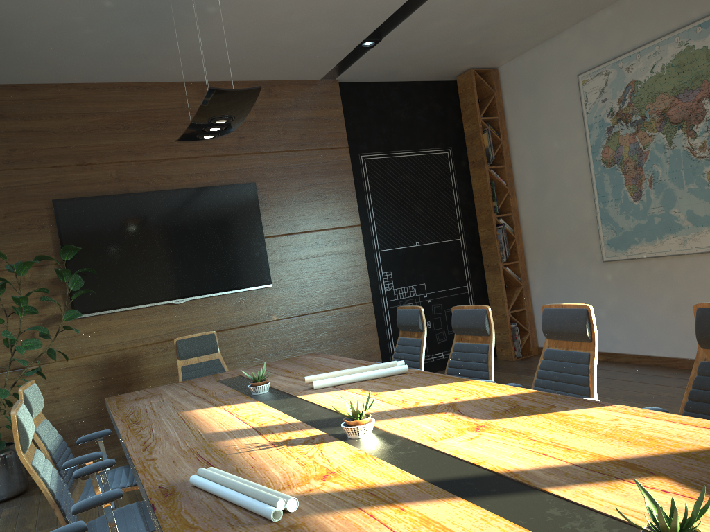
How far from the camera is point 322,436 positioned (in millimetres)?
2718

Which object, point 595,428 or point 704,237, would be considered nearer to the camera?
point 595,428

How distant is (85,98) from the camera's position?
240 inches

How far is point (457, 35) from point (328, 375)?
429cm

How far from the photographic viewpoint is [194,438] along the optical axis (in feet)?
9.94

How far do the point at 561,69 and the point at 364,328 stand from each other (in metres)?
3.70

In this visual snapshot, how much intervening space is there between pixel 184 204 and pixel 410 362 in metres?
3.07

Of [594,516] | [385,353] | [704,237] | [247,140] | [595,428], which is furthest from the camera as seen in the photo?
[385,353]

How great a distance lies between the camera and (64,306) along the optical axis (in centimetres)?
596

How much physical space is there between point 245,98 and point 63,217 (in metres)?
3.23

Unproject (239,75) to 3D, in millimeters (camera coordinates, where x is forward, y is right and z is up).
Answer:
(6588, -1238, 2346)

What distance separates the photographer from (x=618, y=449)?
200cm

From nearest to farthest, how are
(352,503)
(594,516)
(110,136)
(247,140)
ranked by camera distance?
1. (594,516)
2. (352,503)
3. (110,136)
4. (247,140)

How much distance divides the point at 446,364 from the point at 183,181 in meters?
3.93

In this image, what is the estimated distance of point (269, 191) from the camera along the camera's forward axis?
6870 mm

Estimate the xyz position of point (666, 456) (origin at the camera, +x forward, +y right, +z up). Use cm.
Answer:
(188, 95, -50)

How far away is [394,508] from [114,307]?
4.98 m

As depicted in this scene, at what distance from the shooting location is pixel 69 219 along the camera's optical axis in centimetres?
593

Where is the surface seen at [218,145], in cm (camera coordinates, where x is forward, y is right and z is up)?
(664, -148, 161)

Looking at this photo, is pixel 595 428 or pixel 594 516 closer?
pixel 594 516

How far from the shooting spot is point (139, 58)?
18.6ft

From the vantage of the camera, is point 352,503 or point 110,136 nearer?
point 352,503

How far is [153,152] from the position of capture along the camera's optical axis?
6347 millimetres
